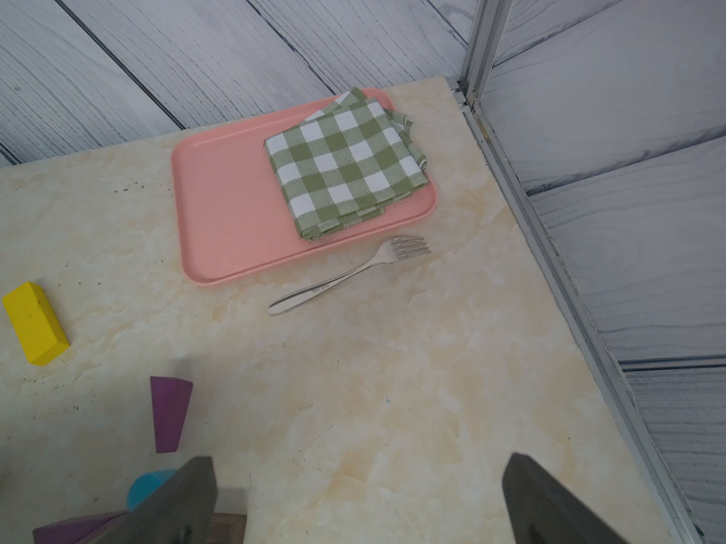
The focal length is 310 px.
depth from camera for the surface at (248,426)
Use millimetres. ~280 mm
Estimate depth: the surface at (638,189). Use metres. ~0.290 m
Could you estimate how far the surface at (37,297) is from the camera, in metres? ~0.327 m
